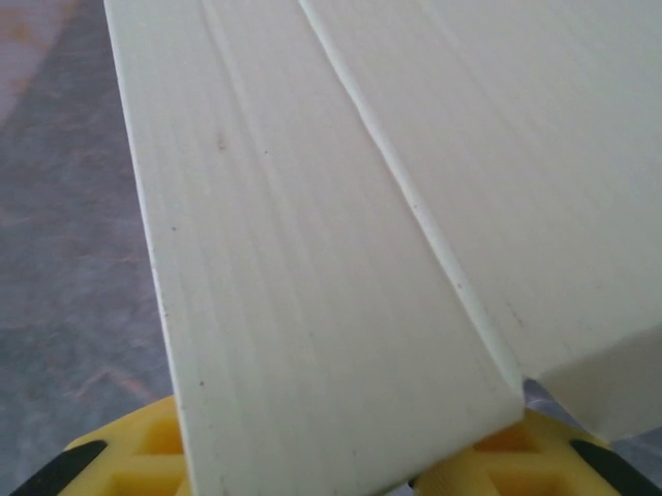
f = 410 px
Straight-line distance, the box at (x=341, y=207) to the point at (x=97, y=360): 0.352 m.
Straight-line distance, the point at (x=590, y=270) to the point at (x=123, y=397): 0.337 m.
Straight-line distance, the point at (x=51, y=97) to the point at (x=69, y=178): 0.173 m.
Straight-line distance, the point at (x=485, y=101) to the point at (x=30, y=172): 0.596 m.
Between the box at (x=341, y=207) and the point at (x=123, y=397), the nearer to the camera turns out to be the box at (x=341, y=207).
The camera is separated from the point at (x=30, y=172) by 0.498 m.
Along the camera's viewing axis, the point at (x=590, y=270) is 0.052 m out.
